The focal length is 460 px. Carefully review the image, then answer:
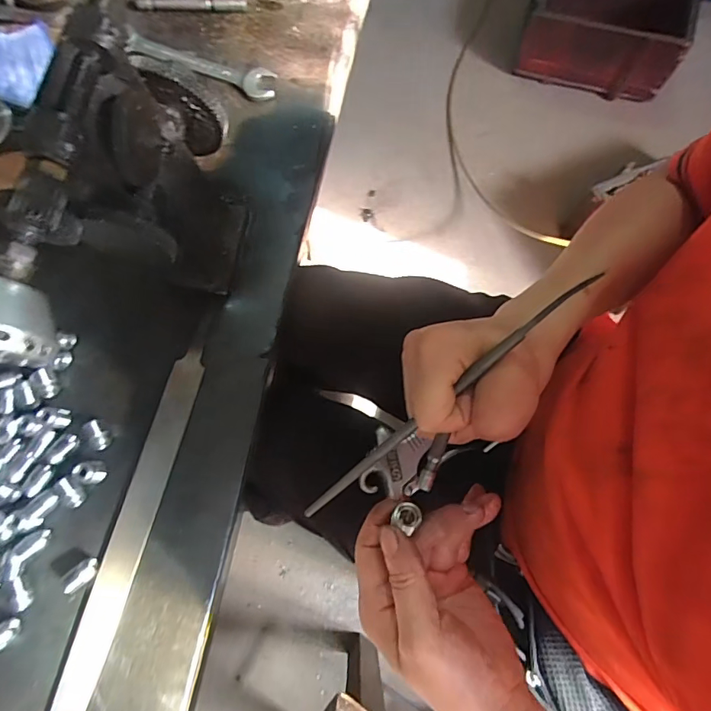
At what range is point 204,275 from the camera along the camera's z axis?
0.38 meters

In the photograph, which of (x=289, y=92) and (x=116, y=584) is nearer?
(x=116, y=584)

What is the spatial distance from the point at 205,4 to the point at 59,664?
582mm

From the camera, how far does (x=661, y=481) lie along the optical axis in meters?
0.24

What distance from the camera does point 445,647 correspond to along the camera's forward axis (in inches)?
8.91

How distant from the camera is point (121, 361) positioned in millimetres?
363

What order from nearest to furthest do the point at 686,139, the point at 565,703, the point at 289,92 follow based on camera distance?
1. the point at 565,703
2. the point at 289,92
3. the point at 686,139

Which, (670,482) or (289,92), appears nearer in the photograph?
(670,482)

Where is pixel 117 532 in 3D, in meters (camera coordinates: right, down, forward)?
(-0.171, 0.127, 0.332)

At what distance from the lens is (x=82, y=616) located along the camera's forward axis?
0.32 m

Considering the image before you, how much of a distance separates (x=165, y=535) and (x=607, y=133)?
146.0 centimetres

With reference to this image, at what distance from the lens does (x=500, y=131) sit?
3.842ft

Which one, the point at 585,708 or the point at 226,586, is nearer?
the point at 585,708

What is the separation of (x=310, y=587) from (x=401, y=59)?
1.41 metres

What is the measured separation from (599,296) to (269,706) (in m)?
0.89

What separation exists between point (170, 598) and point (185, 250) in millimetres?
260

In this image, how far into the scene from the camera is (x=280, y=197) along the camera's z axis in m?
0.41

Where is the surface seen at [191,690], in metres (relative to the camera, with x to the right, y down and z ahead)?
(-0.110, 0.224, 0.308)

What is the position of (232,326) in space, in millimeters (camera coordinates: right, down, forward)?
(-100, -24, 374)

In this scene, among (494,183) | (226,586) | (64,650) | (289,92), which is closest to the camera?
(64,650)

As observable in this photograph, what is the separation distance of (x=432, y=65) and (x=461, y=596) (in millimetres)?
1506

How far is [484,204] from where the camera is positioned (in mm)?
1062

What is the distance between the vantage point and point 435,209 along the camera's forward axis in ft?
3.48
